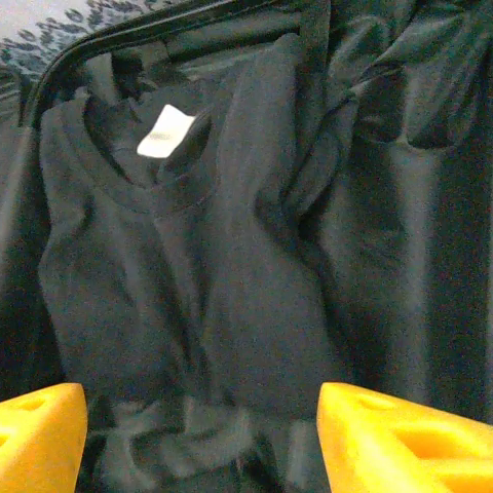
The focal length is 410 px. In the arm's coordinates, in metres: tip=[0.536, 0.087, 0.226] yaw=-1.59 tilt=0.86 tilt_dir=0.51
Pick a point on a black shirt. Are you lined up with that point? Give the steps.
Black shirt: at (179, 277)
Going straight down, the gripper lands at: (327, 381)
Offset right in the image ≈ -0.103 m
Offset up in the image ≈ 0.066 m
Image right, in the arm's axes = (cos(yaw), sin(yaw)) = (cos(-1.59), sin(-1.59)) = (-0.019, -1.000)
Image up, in the arm's axes = (-sin(yaw), cos(yaw)) = (1.000, -0.019)
Move = offset right × image right + offset up × image up = -0.103 × (-0.019, -1.000) + 0.066 × (1.000, -0.019) = (0.068, 0.102) m
Target = tip + move = (0.536, 0.087) + (0.068, 0.102) = (0.604, 0.189) m
Length of the move = √(0.068² + 0.102²) = 0.123 m
Lined up (within 0.02 m)? 0.123 ≥ 0.02, so no
